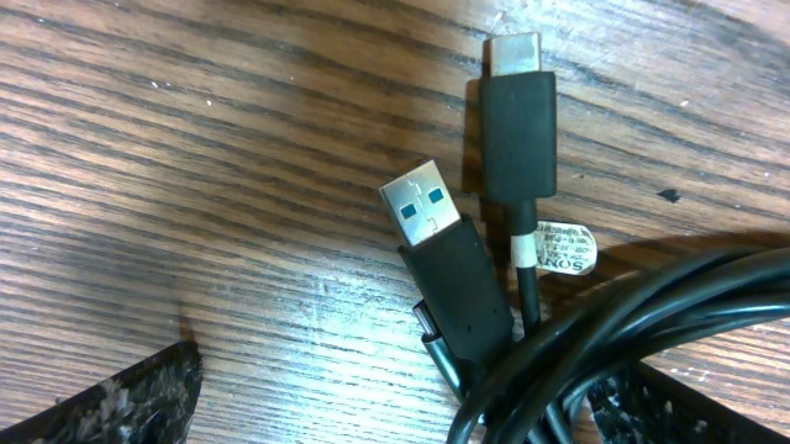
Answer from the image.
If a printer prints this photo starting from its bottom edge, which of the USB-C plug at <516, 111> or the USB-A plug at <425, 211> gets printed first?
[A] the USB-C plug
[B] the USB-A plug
[B]
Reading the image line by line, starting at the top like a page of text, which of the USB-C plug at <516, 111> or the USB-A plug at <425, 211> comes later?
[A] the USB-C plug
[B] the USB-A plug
[B]
